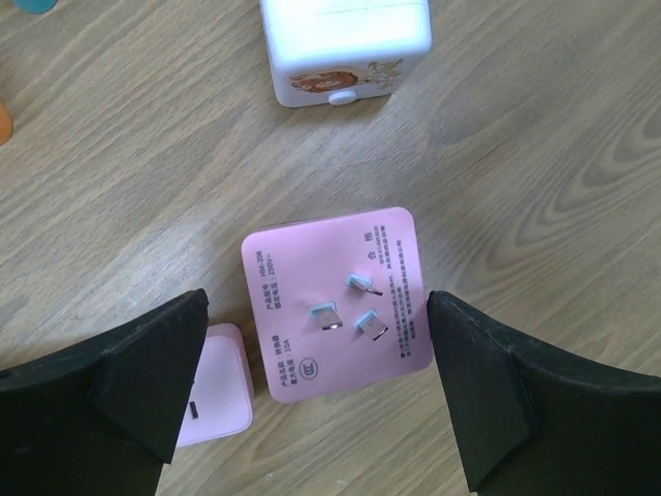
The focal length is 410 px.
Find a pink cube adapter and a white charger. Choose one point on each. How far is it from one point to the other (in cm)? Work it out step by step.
Pink cube adapter: at (219, 412), depth ≈ 17.1 cm
White charger: at (338, 52), depth ≈ 13.4 cm
Gap in the image plane ≈ 14.4 cm
Depth gap = 17.1 − 13.4 = 3.7 cm
Straight-line distance = √(gap in the image plane² + depth gap²) = √(14.4² + 3.7²) = 14.9 cm
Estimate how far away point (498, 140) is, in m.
0.201
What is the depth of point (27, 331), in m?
0.185
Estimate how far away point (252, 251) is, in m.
0.133
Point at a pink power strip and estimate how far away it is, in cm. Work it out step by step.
Pixel: (320, 273)
Opposite edges: (255, 320), (423, 287)
Size in the image = √((423 − 255)² + (320 − 287)²) = 171 px
Physical size ≈ 5.9 cm
Depth = focal length × physical size ÷ size in the image = 410 × 5.9 ÷ 171 = 14.1 cm
